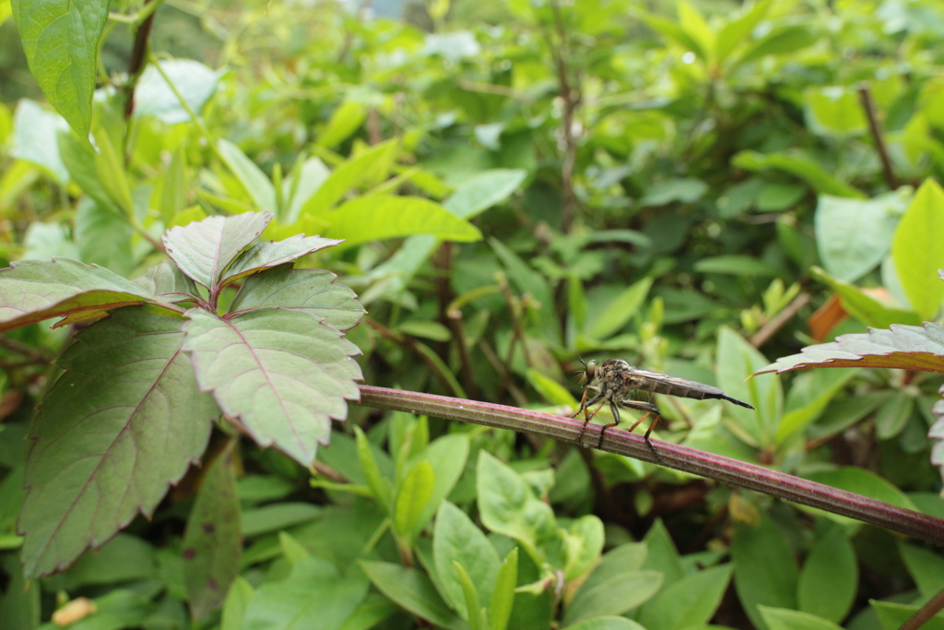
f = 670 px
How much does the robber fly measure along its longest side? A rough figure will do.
1 in
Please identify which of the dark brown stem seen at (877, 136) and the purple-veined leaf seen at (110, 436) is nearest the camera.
the purple-veined leaf
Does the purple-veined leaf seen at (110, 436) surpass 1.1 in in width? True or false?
false
